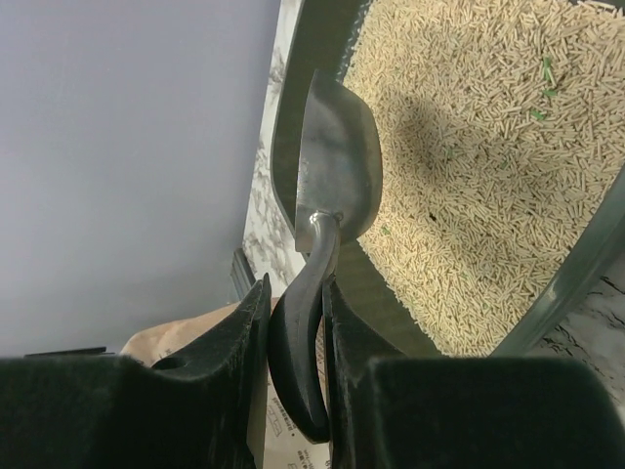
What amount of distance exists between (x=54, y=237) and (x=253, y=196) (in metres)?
0.38

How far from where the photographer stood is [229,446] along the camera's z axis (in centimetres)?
5.1

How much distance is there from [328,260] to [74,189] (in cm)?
68.9

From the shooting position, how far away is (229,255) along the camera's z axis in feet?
2.83

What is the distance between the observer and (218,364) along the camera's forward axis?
0.227 ft

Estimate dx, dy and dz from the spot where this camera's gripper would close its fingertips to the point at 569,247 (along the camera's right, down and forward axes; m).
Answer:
(0.137, -0.014, 0.046)

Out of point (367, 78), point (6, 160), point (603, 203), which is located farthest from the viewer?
point (6, 160)

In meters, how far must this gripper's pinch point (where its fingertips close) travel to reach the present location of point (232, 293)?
0.77

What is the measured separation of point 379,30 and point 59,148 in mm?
565

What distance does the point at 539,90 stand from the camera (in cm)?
20.8

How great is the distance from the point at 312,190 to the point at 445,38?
18.3 centimetres

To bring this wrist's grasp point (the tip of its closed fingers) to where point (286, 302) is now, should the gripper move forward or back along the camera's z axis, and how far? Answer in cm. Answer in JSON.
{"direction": "back", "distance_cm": 3.1}

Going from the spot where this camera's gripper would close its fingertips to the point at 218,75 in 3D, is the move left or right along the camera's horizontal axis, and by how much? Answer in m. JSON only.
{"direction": "left", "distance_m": 0.163}

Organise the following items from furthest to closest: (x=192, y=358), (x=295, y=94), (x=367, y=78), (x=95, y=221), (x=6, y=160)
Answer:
(x=95, y=221), (x=6, y=160), (x=295, y=94), (x=367, y=78), (x=192, y=358)

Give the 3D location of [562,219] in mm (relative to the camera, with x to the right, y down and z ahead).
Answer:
(129, -9, 198)

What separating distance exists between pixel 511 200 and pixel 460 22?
0.13 m

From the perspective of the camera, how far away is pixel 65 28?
0.56 m

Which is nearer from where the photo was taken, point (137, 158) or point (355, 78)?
point (355, 78)

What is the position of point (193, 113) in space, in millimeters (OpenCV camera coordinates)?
(-217, -219, 682)

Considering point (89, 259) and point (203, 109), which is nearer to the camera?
point (203, 109)

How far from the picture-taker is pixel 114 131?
65.1 centimetres

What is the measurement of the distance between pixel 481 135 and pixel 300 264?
32.6 centimetres

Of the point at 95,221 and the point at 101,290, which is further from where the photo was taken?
the point at 101,290

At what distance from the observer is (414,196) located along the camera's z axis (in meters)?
0.30

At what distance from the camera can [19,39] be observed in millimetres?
549

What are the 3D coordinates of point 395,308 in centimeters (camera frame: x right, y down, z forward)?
(6.6, 5.8, 31.1)

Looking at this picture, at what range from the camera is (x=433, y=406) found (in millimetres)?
31
